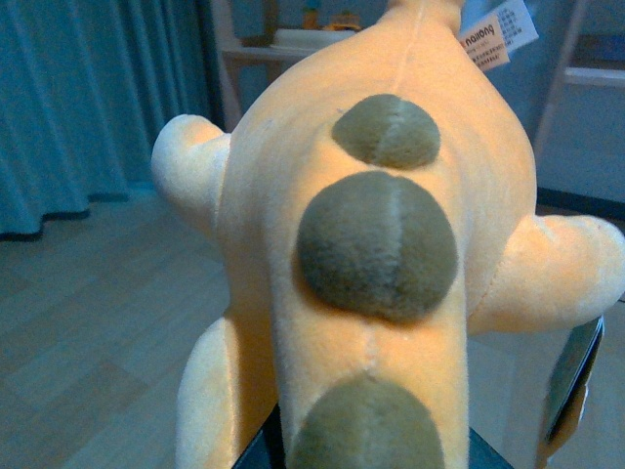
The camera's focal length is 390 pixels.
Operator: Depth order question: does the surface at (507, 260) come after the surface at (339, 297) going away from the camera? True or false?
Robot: true
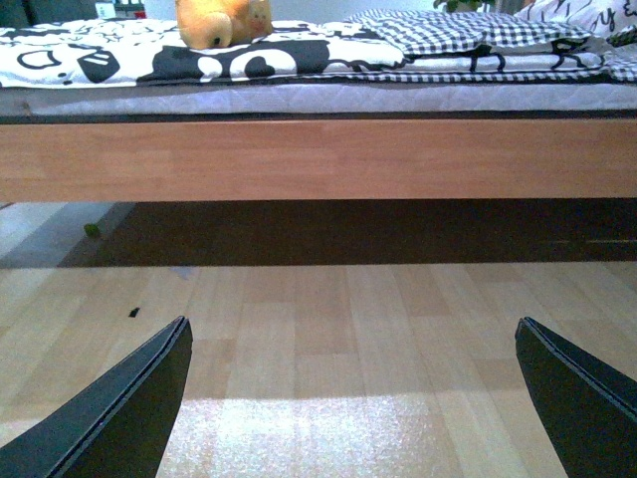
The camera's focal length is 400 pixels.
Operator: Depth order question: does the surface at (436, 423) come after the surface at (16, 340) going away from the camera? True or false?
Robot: false
